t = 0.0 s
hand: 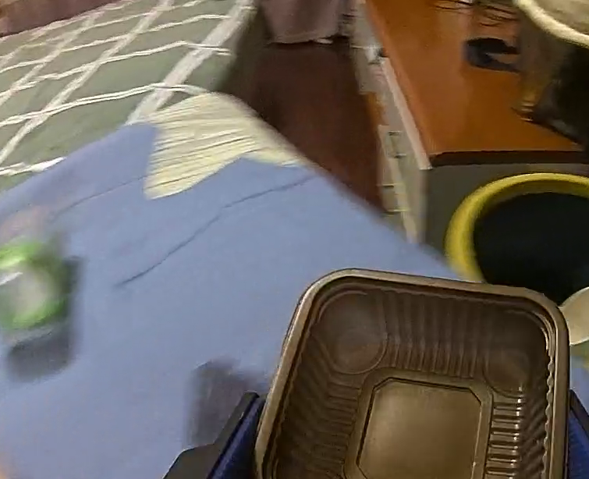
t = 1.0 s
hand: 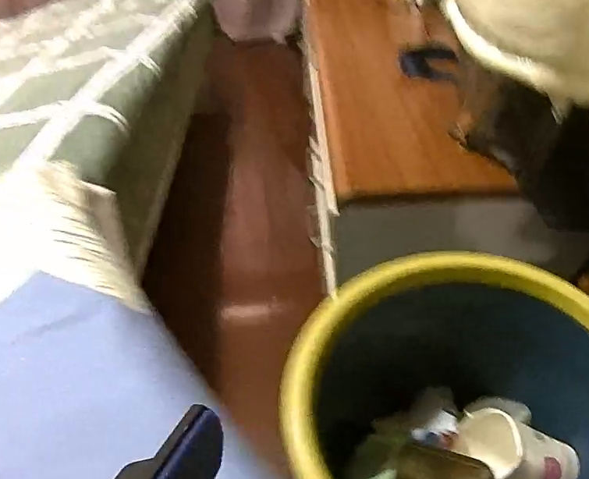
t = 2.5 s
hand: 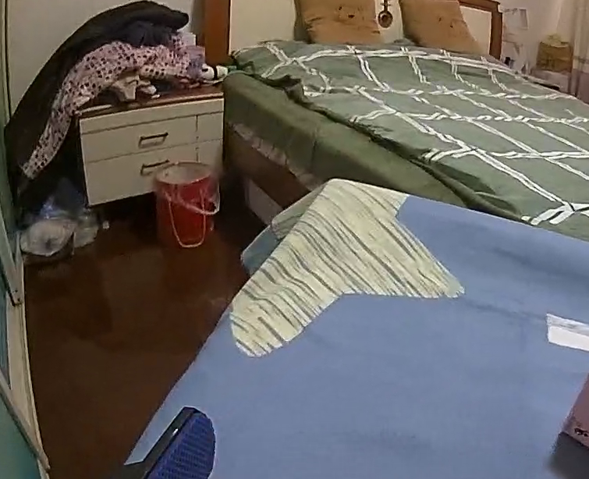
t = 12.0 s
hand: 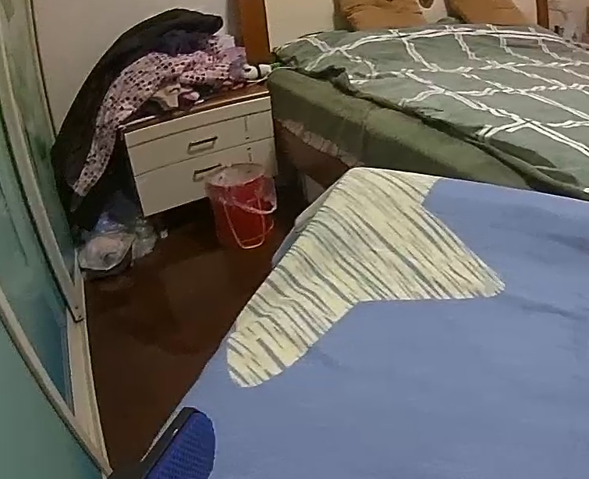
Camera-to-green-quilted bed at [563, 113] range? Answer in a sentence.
The green-quilted bed at [563, 113] lies at roughly 110.5 cm from the camera.

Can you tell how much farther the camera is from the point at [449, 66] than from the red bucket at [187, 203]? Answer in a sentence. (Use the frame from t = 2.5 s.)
The distance from the camera to the point at [449, 66] minus the distance to the red bucket at [187, 203] comes out to 43.5 cm.

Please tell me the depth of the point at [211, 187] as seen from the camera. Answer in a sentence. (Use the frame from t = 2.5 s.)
The z-distance from the camera to the point at [211, 187] is 173.9 cm.

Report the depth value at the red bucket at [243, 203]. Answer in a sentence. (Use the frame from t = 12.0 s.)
The red bucket at [243, 203] has a depth from the camera of 165.9 cm.

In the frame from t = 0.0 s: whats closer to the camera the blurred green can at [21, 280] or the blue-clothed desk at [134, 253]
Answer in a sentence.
Between the blurred green can at [21, 280] and the blue-clothed desk at [134, 253], the lens is nearest to the blurred green can.

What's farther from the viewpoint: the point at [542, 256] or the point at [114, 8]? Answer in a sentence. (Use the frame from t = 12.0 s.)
In terms of distance to the camera, between the point at [542, 256] and the point at [114, 8] the larger belongs to the point at [114, 8].

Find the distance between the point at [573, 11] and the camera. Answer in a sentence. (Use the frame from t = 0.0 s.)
From the lens, the point at [573, 11] is about 39.1 cm away.

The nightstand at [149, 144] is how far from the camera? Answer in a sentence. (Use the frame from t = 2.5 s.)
As far as I can tell, the nightstand at [149, 144] is 173.8 cm from the camera.

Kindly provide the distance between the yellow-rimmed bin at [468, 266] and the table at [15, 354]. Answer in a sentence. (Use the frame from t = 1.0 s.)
The real-world distance between the yellow-rimmed bin at [468, 266] and the table at [15, 354] is approximately 29.3 cm.

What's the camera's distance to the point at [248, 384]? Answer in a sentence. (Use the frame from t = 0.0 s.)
From the lens, the point at [248, 384] is about 21.6 cm away.

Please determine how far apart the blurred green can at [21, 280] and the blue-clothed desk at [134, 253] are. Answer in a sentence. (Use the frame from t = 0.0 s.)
The estimated distance from the blue-clothed desk at [134, 253] to the blurred green can at [21, 280] is 7.8 cm.

